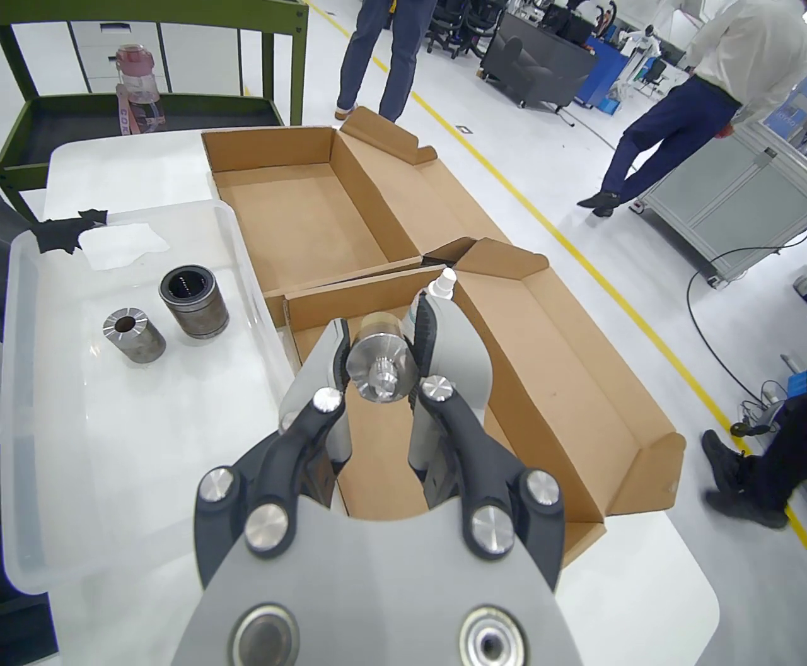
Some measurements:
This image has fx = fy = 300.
* **the dark ringed bearing sleeve near (193, 303) end-to-end length:** 8.1 cm
* **point-to-point distance the pink bottle near (135, 88)–the smaller grey slotted collet near (133, 334):** 77.3 cm
* **estimated width of the smaller grey slotted collet near (133, 334):** 3.9 cm
* **the dark ringed bearing sleeve near (193, 303) width (real):** 5.2 cm
* **true length of the smaller grey slotted collet near (133, 334):** 6.0 cm
